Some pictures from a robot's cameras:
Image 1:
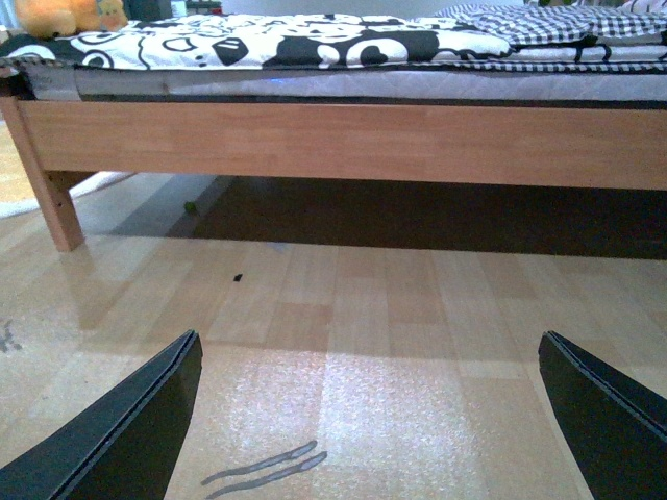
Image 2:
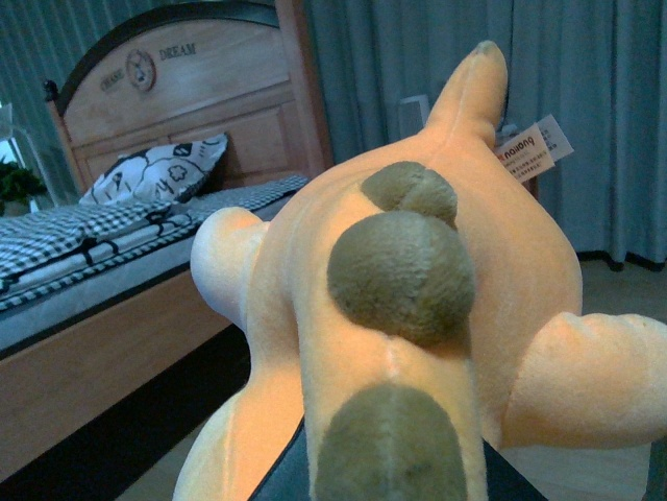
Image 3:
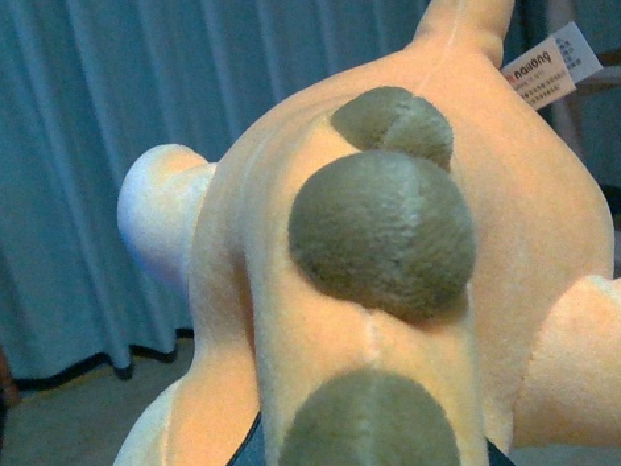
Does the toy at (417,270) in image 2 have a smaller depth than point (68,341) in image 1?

yes

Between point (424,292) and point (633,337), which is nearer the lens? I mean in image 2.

point (424,292)

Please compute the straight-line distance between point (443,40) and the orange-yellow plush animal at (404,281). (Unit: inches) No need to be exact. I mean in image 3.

5in

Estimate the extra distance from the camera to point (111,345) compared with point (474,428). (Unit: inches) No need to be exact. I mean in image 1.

7in

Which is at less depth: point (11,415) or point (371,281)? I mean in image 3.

point (371,281)

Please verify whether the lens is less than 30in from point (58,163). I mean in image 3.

no

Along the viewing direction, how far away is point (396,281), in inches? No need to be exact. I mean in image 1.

41in

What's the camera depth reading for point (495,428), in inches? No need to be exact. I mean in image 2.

5in

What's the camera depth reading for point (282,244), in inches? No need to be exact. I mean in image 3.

3in

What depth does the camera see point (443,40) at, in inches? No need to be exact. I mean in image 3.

7in

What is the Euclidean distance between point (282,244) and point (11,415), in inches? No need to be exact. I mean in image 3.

51in

